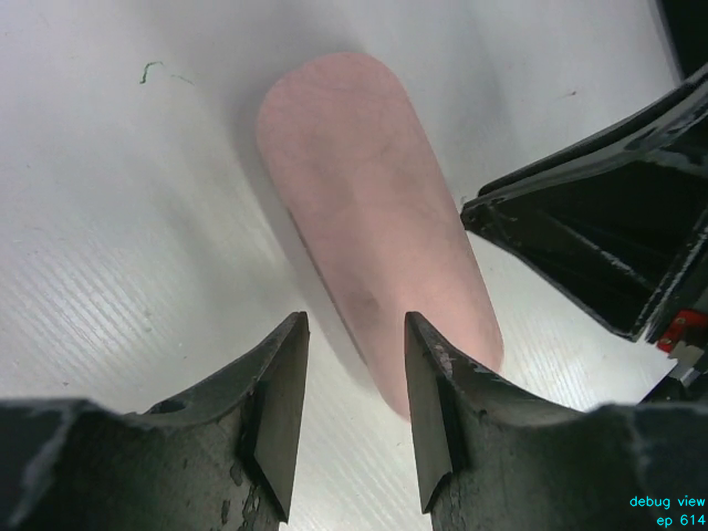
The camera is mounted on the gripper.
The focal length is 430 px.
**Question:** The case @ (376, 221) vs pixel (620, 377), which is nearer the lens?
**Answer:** The case @ (376, 221).

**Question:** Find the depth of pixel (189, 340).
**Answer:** 174 millimetres.

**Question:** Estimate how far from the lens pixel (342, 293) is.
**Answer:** 189 millimetres.

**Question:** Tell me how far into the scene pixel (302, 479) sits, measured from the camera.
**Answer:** 202 millimetres.

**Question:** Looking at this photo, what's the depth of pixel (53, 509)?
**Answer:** 31 millimetres.

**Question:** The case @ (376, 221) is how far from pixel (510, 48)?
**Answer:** 118 millimetres.

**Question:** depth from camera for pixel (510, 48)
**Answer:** 214 millimetres.

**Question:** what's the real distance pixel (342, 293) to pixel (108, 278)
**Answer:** 91 millimetres.

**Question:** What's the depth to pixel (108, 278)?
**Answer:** 161 millimetres.

